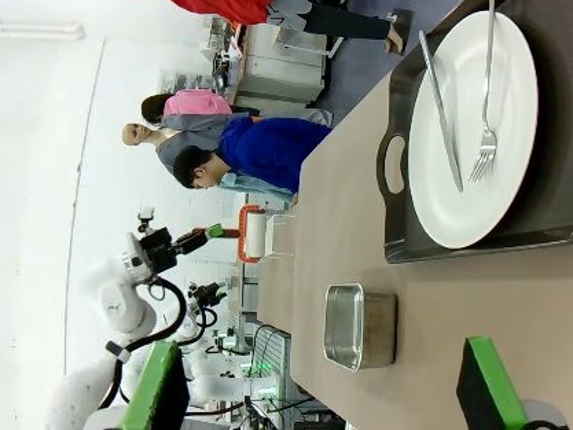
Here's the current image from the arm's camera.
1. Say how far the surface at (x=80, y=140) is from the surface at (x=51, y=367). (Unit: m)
roughly 2.4 meters
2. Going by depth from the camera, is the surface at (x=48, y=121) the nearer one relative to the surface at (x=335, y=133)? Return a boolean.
false
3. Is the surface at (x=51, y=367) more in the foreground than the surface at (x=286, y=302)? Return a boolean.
false
